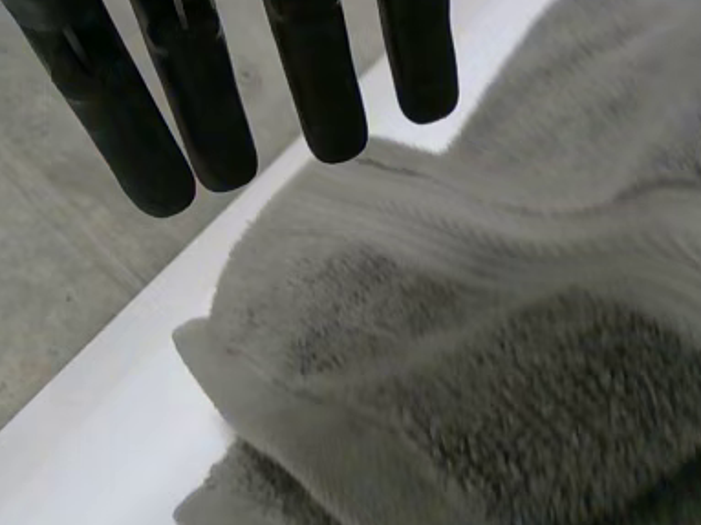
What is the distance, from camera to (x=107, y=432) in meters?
0.442

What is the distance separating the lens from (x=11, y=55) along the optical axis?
0.594m

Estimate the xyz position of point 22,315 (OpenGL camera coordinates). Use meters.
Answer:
(-0.262, -0.043, -0.595)

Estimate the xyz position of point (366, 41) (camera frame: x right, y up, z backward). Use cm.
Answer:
(1.9, 23.5, -77.4)

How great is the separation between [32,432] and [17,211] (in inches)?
7.06

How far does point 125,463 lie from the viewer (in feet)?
1.281

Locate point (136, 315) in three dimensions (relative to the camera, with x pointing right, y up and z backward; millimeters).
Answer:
(-173, -44, -596)

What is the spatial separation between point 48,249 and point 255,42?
0.273 m

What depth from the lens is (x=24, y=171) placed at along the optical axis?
59.8 cm

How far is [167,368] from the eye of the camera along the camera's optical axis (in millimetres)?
462

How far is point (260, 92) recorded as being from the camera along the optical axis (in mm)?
707

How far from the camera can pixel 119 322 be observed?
1.982 feet

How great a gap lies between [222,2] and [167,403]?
420 mm

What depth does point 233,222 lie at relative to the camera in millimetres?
629

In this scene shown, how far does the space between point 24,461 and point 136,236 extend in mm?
221

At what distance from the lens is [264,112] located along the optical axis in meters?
0.709
